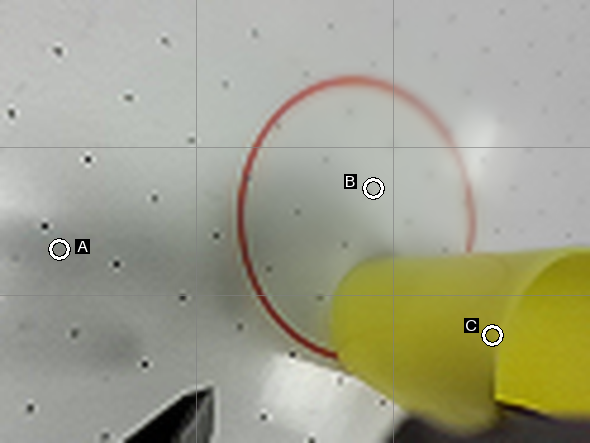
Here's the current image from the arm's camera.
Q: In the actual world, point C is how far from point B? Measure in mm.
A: About 88 mm, straight-line.
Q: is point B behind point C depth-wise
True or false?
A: True.
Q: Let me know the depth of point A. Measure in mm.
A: About 125 mm.
